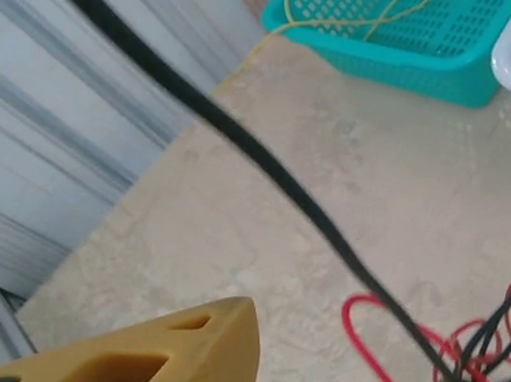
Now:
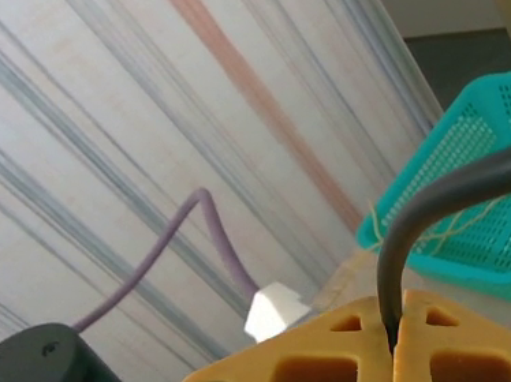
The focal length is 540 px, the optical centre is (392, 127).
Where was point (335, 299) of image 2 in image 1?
[238, 95]
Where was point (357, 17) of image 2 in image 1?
out of view
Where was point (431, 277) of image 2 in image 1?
[353, 74]
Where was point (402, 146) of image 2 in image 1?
out of view
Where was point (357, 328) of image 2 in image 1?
on the gripper
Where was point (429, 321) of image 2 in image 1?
on the gripper
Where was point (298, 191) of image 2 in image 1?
out of view
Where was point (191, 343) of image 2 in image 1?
[59, 142]
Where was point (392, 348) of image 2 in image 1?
on the gripper
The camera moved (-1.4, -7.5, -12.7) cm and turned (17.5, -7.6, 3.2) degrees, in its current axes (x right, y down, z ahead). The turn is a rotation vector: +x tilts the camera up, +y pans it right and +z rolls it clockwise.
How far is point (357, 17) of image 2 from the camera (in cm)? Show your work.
In image 1: out of view, so can't triangulate
Depth: about 91.6 cm
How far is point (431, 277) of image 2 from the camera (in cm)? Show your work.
In image 1: (353, 74)
Lens distortion: small
With the camera's turn undone = (353, 74) rotated by (-17.5, 7.6, -3.2) degrees = (427, 241)
Shift in y = 241 - 277 = -36 px
Pixels from centre = 241 - 127 = 114 px
Depth = (focal length * move down - pixels from centre * move ahead) / shift = (540 * (-7.5) - 114 * (-12.7)) / (-36) = (-4050 - (-1447.8)) / (-36) = -2602.2 / (-36) = 72.3 cm
